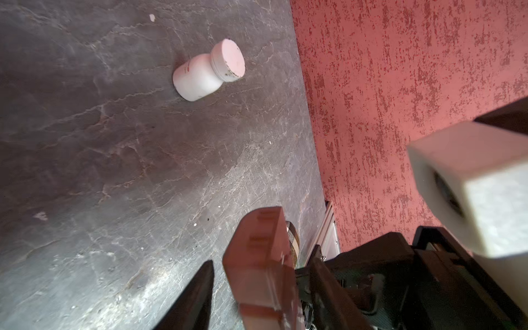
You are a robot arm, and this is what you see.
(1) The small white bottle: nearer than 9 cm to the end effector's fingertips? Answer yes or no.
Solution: No
